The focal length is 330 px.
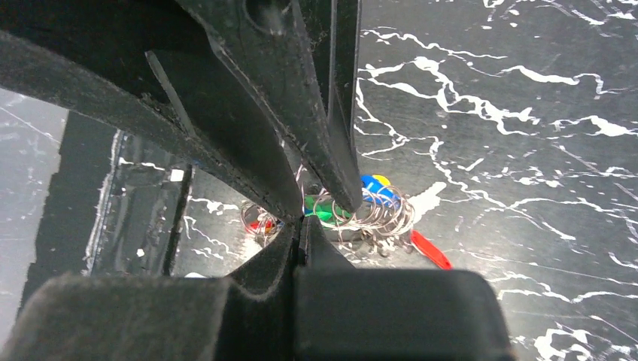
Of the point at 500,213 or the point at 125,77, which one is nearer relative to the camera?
the point at 125,77

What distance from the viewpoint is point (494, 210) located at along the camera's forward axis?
272mm

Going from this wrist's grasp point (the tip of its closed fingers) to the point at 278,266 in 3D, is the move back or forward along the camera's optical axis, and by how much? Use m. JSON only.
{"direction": "back", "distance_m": 0.064}

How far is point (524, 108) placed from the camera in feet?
0.91

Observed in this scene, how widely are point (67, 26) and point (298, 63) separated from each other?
0.147 ft

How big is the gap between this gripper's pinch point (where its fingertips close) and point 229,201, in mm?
150

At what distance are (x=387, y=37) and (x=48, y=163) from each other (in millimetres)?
325

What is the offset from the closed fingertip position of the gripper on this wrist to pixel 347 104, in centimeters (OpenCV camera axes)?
(1.8, -4.6, -3.4)

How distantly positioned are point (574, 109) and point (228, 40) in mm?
320

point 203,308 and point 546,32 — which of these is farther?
point 546,32

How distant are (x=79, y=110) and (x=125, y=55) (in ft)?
0.06

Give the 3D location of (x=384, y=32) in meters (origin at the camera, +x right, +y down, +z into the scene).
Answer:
(0.058, -0.135, 0.290)

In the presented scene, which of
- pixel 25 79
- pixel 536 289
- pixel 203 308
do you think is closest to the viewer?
pixel 203 308

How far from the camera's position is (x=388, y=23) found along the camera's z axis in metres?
0.29

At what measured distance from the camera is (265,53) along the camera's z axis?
0.216 feet

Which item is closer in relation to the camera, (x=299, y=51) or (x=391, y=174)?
(x=299, y=51)

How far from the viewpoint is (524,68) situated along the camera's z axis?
281 millimetres

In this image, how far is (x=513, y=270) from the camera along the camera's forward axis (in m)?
0.27

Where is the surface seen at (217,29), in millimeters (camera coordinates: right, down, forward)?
(-19, -29, 61)

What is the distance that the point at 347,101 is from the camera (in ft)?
0.38

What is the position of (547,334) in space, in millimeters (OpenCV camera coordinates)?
(184, 122, 261)

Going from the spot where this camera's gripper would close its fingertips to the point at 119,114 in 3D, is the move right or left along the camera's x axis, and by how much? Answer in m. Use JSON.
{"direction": "left", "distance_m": 0.040}

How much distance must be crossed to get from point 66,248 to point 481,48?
1.328ft

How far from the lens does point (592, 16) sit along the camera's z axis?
28.3 centimetres

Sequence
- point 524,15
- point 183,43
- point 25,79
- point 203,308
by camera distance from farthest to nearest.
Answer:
point 524,15, point 183,43, point 25,79, point 203,308

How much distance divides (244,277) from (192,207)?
227 mm

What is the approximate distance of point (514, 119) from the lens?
278 mm
